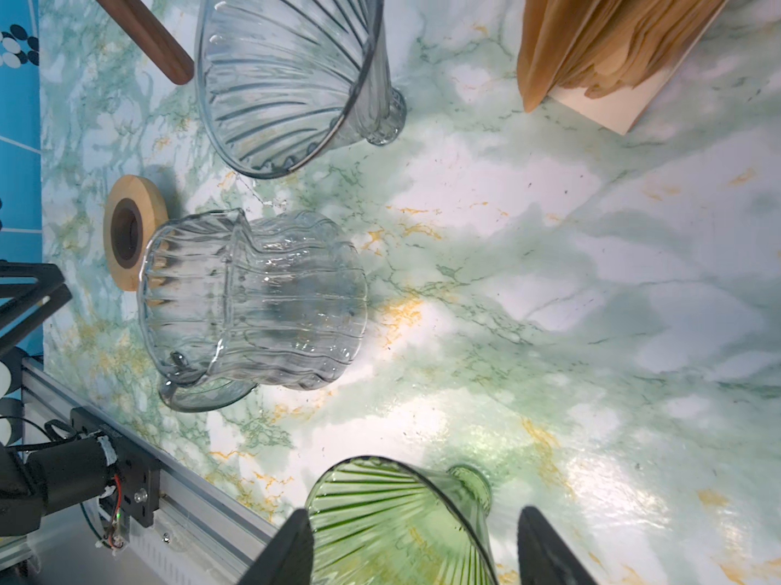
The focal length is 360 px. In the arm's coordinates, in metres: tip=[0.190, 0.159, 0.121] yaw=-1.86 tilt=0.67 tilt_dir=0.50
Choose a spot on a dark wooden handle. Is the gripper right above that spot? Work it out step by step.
Dark wooden handle: pixel (162, 57)
Spot straight below the gripper: (515, 416)
Error right in the image ~ -0.233 m
Error up in the image ~ 0.221 m
Image right, in the arm's axes = (cos(yaw), sin(yaw)) = (cos(-1.86), sin(-1.86)) = (-0.285, -0.958)
Image up, in the arm's axes = (-sin(yaw), cos(yaw)) = (0.958, -0.285)
Move = error right * image right + error up * image up = -0.233 * (-0.285, -0.958) + 0.221 * (0.958, -0.285) = (0.278, 0.160) m
Goal = tip + move = (0.190, 0.159) + (0.278, 0.160) = (0.468, 0.319) m
Distance to move = sqrt(0.278**2 + 0.160**2) = 0.321 m
Lined up (within 0.02 m)? 0.321 >= 0.02, so no
